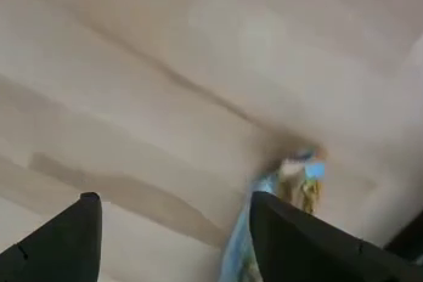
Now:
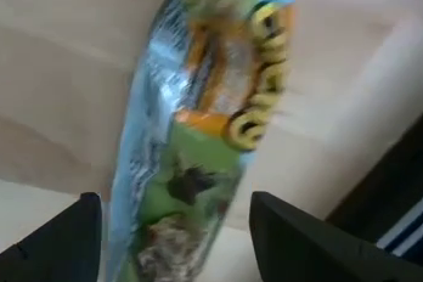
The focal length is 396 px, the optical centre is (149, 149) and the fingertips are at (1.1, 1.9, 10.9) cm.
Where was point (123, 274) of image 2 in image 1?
out of view
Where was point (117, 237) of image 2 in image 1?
[228, 271]
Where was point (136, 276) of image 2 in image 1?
out of view
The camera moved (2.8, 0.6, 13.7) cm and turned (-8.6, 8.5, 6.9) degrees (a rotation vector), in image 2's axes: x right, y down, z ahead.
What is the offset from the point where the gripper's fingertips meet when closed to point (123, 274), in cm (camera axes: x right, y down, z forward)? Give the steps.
In image 1: out of view, so can't triangulate
Estimated depth ≈ 11.2 cm
Right of the camera = (x − centre x) × depth / focal length = (123 − 149) × 11.2 / 396 = -0.7 cm
Down from the camera = (y − centre y) × depth / focal length = (274 − 149) × 11.2 / 396 = 3.5 cm
Offset = (right, down, depth) − fingertips = (-0.7, 3.5, 11.2) − (1.1, 1.9, 10.9) = (-1.8, 1.6, 0.3) cm
Between the fingers? maybe
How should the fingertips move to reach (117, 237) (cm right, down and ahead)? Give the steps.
In image 1: (228, 271)
Lens distortion: small
Corrected for the turn = (228, 271) rotated by (8.6, -8.5, -6.9) degrees = (177, 200)
Disparity in x = 177 − 117 = 60 px
Pixels from centre = 177 − 149 = 28 px
Depth = (focal length × move right − pixels from centre × move ahead) / disparity = (396 × 2.8 − 28 × 13.7) / 60 = (1108.8 − 383.6) / 60 = 725.2 / 60 = 12.1 cm
Right of the camera = (x − centre x) × depth / focal length = (117 − 149) × 12.1 / 396 = -1.0 cm
Down from the camera = (y − centre y) × depth / focal length = (237 − 149) × 12.1 / 396 = 2.7 cm
Offset = (right, down, depth) − fingertips = (-1.0, 2.7, 12.1) − (1.1, 1.9, 10.9) = (-2.1, 0.8, 1.2) cm
Between the fingers? maybe
